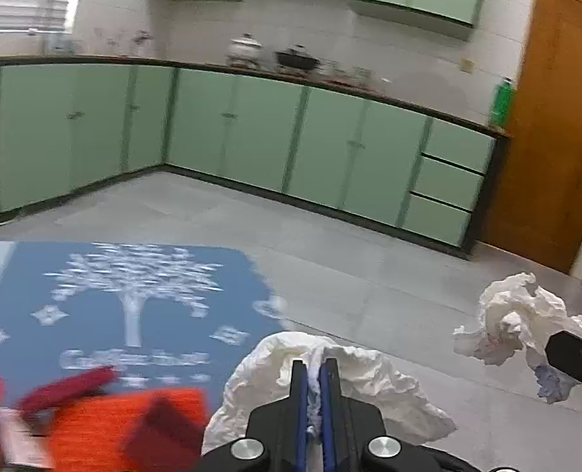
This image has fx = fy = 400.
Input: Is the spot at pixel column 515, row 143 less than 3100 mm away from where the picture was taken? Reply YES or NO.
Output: YES
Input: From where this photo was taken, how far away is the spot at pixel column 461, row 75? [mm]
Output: Approximately 2299 mm.
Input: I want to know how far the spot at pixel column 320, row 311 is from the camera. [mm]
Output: Its depth is about 1387 mm.
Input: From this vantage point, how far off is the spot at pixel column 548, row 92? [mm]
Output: The depth is 2114 mm.
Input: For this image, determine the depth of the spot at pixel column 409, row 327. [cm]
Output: The camera is 137.9 cm from the spot at pixel column 409, row 327.
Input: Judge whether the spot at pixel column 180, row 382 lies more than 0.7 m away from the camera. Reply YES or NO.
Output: NO
